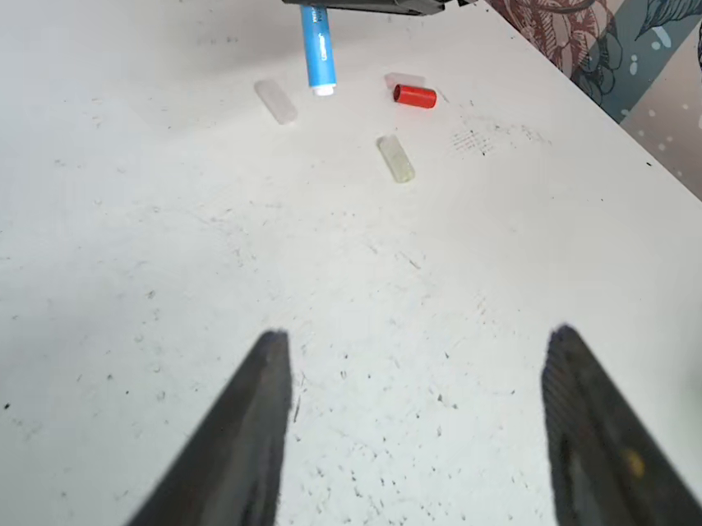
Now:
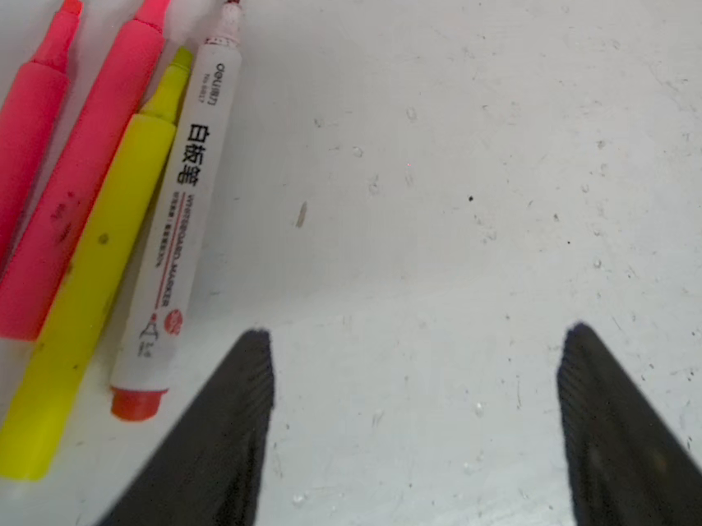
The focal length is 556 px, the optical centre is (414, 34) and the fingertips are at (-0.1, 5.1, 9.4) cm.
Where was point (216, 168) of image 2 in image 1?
out of view
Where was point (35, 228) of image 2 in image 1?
out of view
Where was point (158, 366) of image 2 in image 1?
out of view
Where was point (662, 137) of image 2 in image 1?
[213, 262]
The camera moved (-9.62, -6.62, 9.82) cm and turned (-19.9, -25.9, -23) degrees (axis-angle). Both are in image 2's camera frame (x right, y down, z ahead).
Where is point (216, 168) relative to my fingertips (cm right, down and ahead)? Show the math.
Same point in image 1: out of view, so can't triangulate
Depth ≈ 18.8 cm
Right of the camera ≈ -6.7 cm
Down from the camera ≈ 4.2 cm
Offset = (right, down, depth) - fingertips = (-6.7, 4.2, 18.8) - (-0.1, 5.1, 9.4) = (-6.6, -0.9, 9.4) cm
Between the fingers? no
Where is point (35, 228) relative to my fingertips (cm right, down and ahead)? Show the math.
Same point in image 1: out of view, so can't triangulate
Depth ≈ 16.2 cm
Right of the camera ≈ -11.1 cm
Down from the camera ≈ 5.3 cm
Offset = (right, down, depth) - fingertips = (-11.1, 5.3, 16.2) - (-0.1, 5.1, 9.4) = (-11.0, 0.2, 6.8) cm
Between the fingers? no
